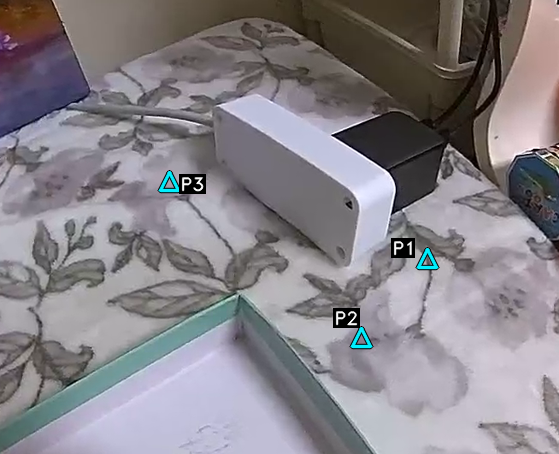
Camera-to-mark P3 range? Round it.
roughly 32cm

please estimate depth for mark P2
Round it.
roughly 25cm

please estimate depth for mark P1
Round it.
roughly 28cm

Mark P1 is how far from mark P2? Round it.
roughly 7cm

